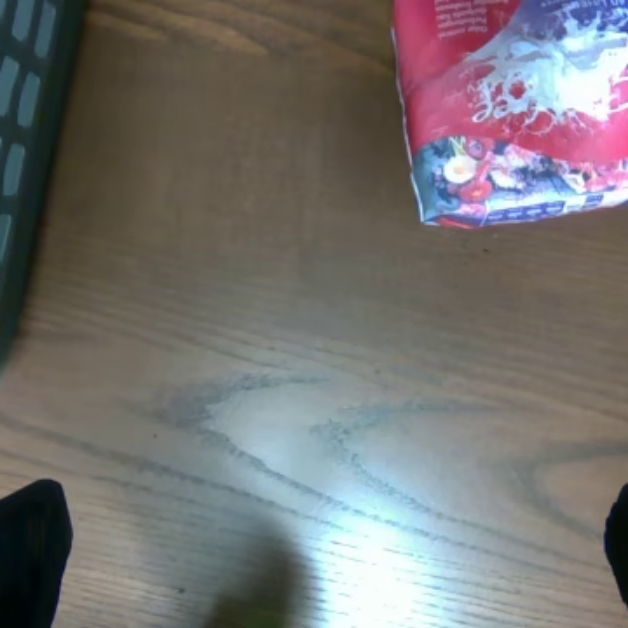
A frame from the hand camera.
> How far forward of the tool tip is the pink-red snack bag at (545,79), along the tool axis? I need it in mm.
212
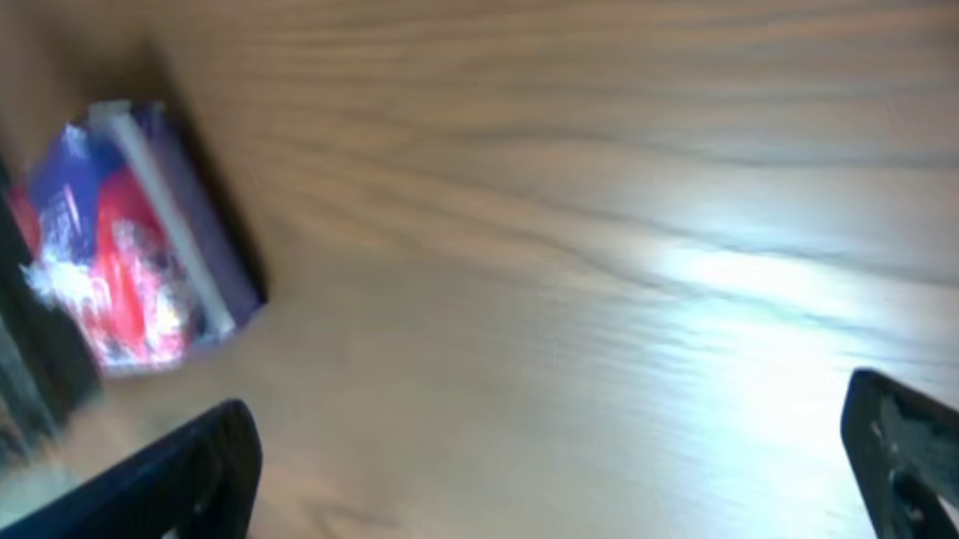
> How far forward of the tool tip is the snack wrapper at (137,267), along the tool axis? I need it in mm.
162
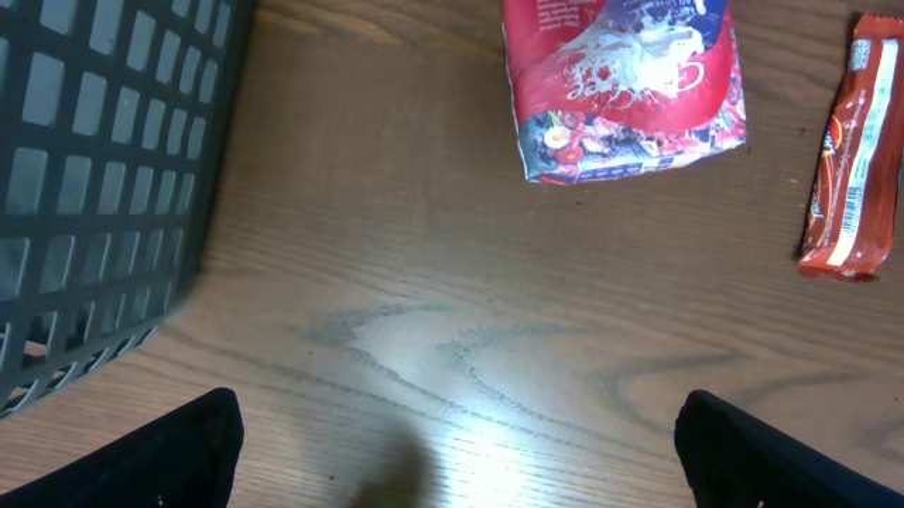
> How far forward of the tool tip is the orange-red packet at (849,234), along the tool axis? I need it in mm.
215
